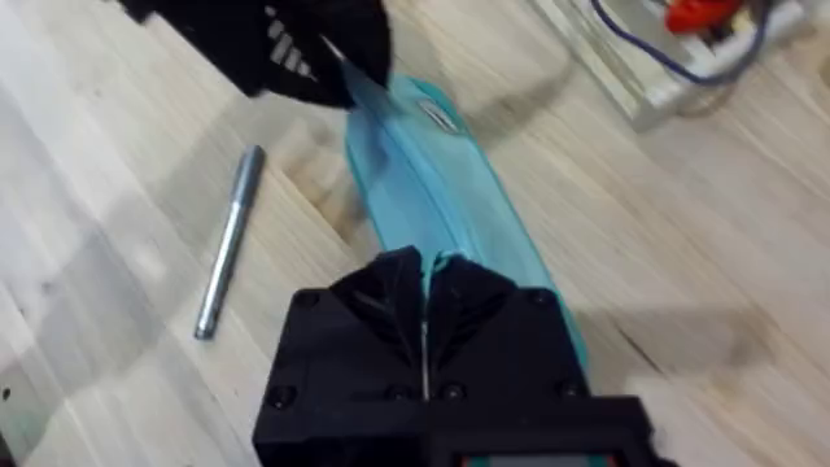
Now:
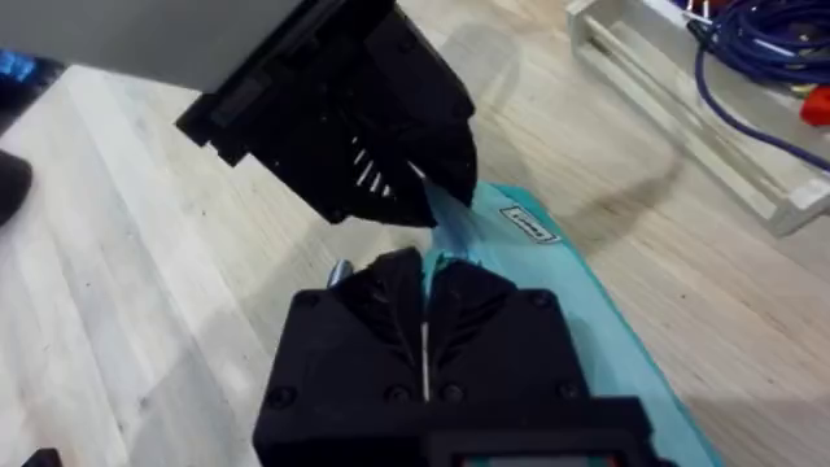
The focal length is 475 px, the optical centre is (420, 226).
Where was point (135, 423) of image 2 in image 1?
[39, 307]
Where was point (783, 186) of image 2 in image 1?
[643, 85]
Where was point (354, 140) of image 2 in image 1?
[268, 10]
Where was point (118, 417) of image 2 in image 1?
[18, 301]
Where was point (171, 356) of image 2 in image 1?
[74, 241]
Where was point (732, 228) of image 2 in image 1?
[605, 126]
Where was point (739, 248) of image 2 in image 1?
[608, 143]
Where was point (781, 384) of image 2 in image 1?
[624, 252]
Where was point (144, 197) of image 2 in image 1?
[22, 74]
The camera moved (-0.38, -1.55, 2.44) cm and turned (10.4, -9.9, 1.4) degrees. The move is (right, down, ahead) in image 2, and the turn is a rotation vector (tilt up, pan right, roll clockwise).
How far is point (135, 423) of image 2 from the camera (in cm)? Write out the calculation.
Same point in image 1: (39, 307)
Lens distortion: small
Without the rotation = (39, 307) rotated by (-10.4, 9.9, -1.4) degrees = (148, 393)
Shift in y = 393 - 423 = -30 px
Pixels from centre = 393 - 226 = 167 px
Depth = (focal length * move down - pixels from centre * move ahead) / shift = (475 * (-1.55) - 167 * 2.44) / (-30) = (-736.25 - 407.48) / (-30) = -1143.73 / (-30) = 38.1 cm
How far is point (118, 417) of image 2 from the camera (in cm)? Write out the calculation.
Same point in image 1: (18, 301)
Lens distortion: small
Without the rotation = (18, 301) rotated by (-10.4, 9.9, -1.4) degrees = (131, 387)
Shift in y = 387 - 417 = -30 px
Pixels from centre = 387 - 226 = 161 px
Depth = (focal length * move down - pixels from centre * move ahead) / shift = (475 * (-1.55) - 161 * 2.44) / (-30) = (-736.25 - 392.84) / (-30) = -1129.09 / (-30) = 37.6 cm
